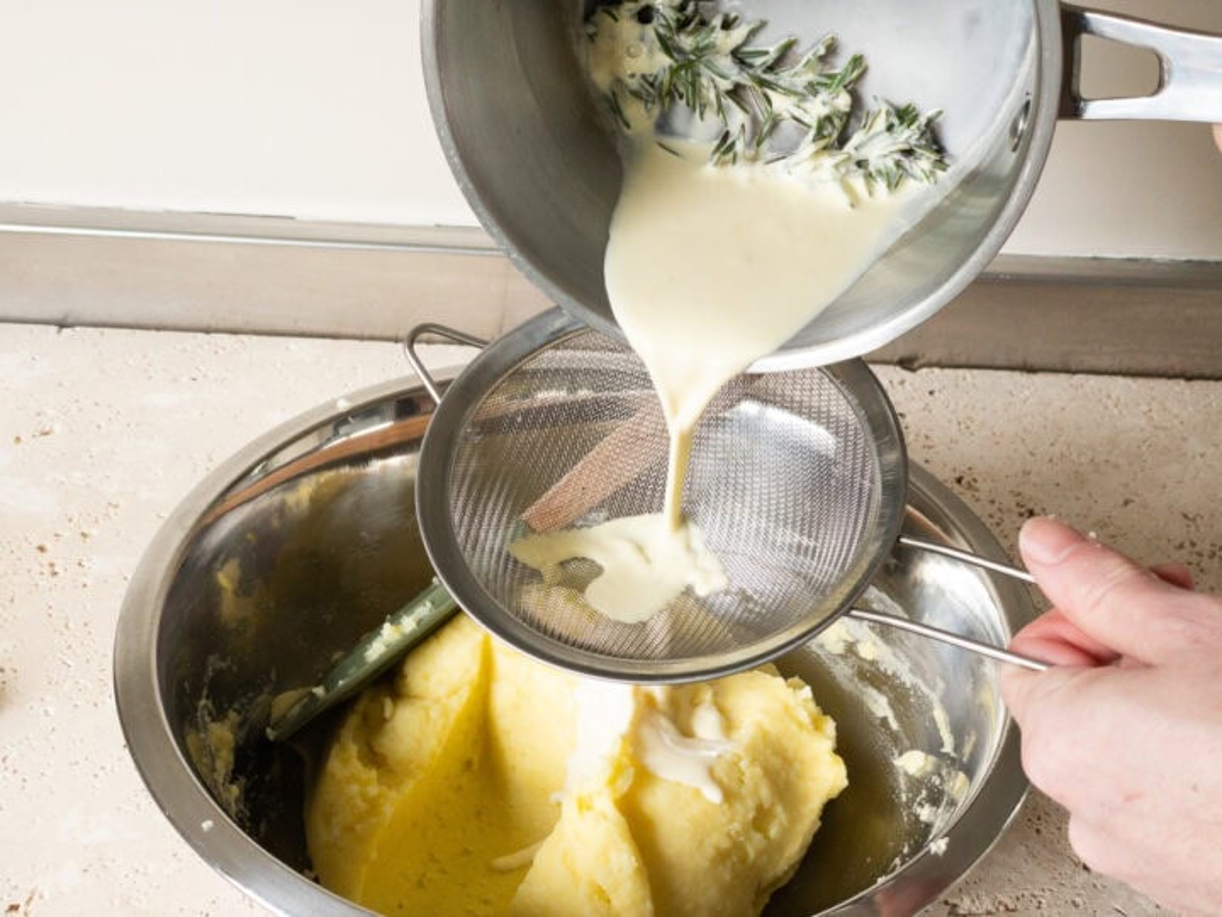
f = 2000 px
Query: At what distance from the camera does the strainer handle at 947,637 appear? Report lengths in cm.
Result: About 54.2 cm
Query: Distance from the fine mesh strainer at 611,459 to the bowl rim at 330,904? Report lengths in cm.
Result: About 21.0 cm
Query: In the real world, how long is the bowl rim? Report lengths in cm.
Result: About 25.7 cm
